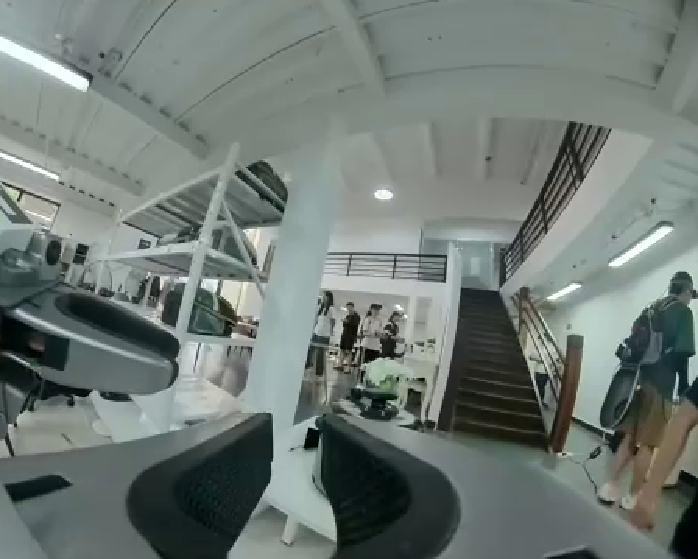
> I want the one farther from the camera, the cooker at [379, 402] or the point at [385, 108]. Return JSON.
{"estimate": "point at [385, 108]"}
> Would you say the point at [94, 243] is behind the point at [186, 133], depth-wise, from the camera's view? Return JSON.
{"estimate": true}
> Which is the more faraway one, the point at [360, 156] or the point at [296, 358]? Return JSON.
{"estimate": "point at [360, 156]"}
> The point at [94, 243] is how far from the cooker at [379, 402]? Answer in cm. Return JSON.
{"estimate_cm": 585}
> Give me the depth of the point at [387, 215]. Answer in cm. Return JSON.
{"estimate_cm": 795}
> distance from camera to the point at [363, 298]? Answer in cm. Return JSON.
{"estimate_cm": 745}
